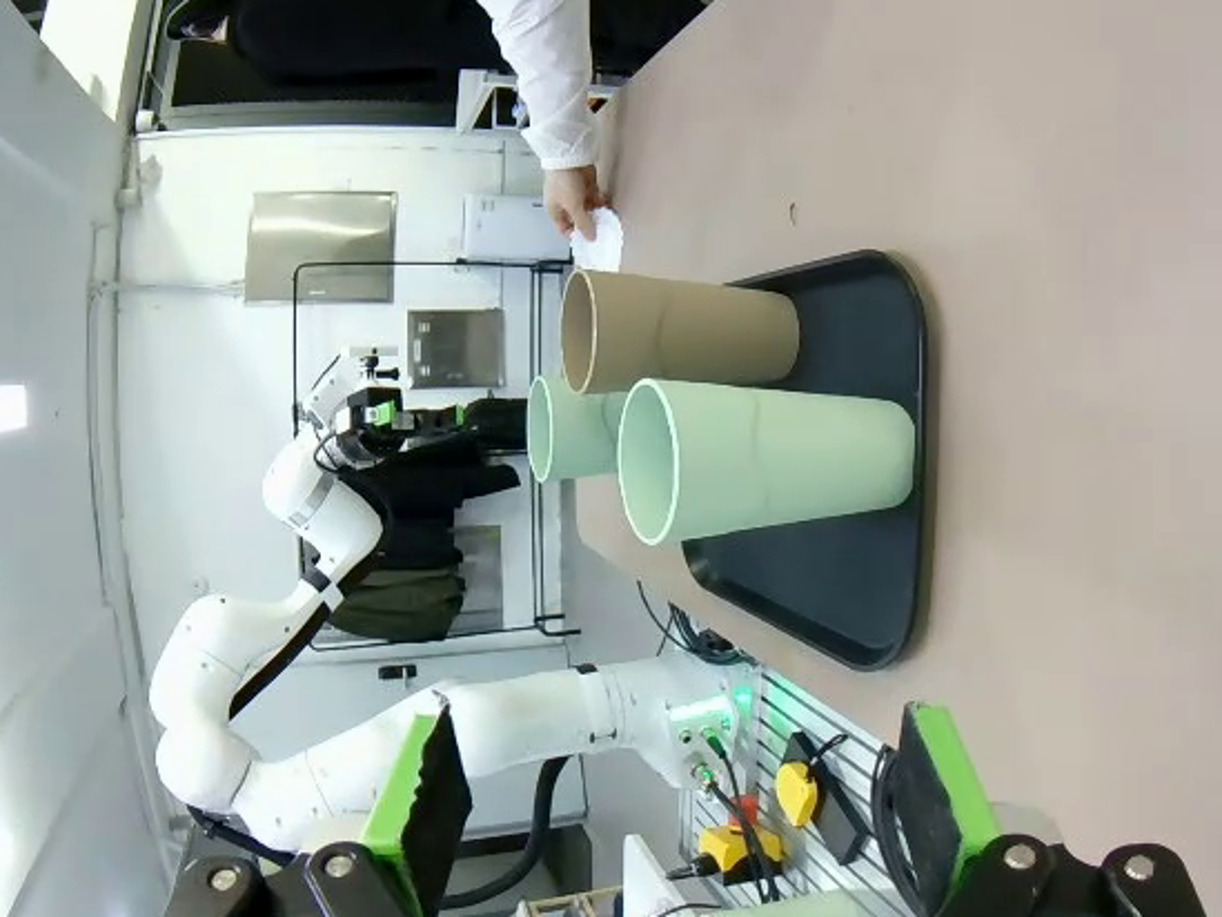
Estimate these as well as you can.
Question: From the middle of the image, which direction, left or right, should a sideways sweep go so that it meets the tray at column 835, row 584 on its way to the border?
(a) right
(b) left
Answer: (a) right

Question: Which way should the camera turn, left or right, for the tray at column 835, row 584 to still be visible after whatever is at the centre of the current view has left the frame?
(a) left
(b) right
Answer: (b) right

